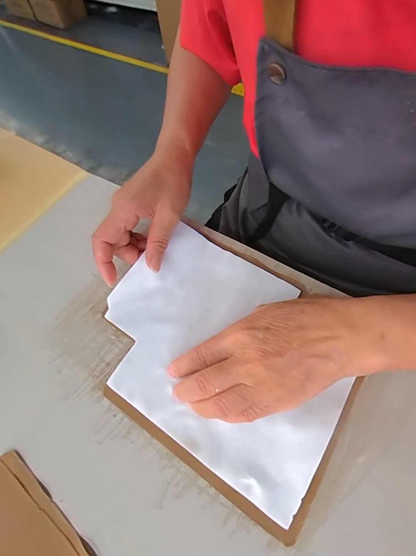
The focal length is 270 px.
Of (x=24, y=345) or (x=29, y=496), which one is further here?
(x=24, y=345)

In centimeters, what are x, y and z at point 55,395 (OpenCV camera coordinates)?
(-14.3, 11.0, 25.1)

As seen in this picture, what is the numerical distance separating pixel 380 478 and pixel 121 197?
0.32 m

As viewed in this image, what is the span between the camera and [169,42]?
1.64 m

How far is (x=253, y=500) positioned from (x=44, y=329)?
0.815 ft

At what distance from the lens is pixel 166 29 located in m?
1.55

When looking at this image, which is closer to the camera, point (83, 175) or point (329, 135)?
point (329, 135)

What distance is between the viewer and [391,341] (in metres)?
0.18

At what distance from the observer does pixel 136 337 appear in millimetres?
270

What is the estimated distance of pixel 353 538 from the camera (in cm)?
19.4

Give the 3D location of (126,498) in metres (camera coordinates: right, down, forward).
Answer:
(-0.064, 0.174, 0.212)

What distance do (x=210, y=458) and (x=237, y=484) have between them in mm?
27

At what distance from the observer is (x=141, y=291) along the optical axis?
0.28 meters

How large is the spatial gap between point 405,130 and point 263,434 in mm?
240

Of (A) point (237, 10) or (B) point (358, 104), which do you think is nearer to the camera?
(B) point (358, 104)

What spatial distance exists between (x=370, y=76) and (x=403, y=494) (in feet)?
0.94

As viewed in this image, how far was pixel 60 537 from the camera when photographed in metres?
0.20

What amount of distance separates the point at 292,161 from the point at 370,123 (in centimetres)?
7.6

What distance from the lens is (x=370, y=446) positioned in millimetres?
217

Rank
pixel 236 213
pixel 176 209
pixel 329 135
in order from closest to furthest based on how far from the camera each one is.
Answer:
pixel 329 135, pixel 176 209, pixel 236 213

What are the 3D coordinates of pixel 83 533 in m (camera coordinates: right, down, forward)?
(-0.094, 0.193, 0.204)

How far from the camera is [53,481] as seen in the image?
221 mm

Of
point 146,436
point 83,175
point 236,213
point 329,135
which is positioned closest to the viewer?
point 329,135
